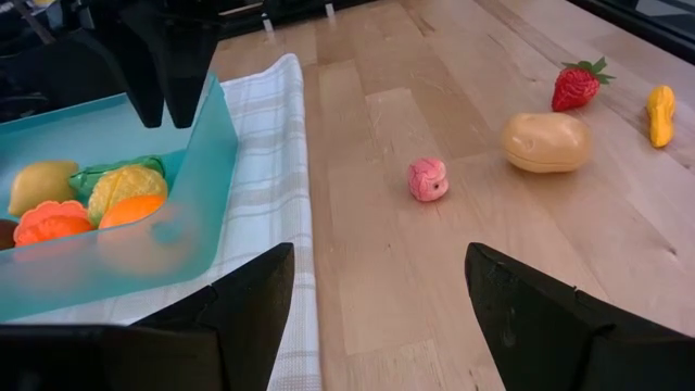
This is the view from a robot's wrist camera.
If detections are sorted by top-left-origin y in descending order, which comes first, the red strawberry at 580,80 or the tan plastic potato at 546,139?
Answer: The tan plastic potato.
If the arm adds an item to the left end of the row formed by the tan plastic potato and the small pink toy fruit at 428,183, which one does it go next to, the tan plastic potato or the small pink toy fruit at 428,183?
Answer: The small pink toy fruit.
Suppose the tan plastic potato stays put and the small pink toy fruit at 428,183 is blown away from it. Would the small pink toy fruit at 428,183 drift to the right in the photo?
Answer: No.
